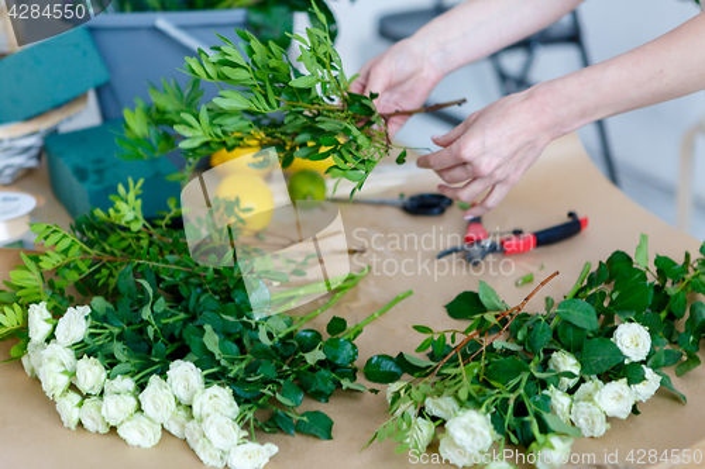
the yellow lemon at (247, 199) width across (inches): 3
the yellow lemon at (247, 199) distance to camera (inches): 31
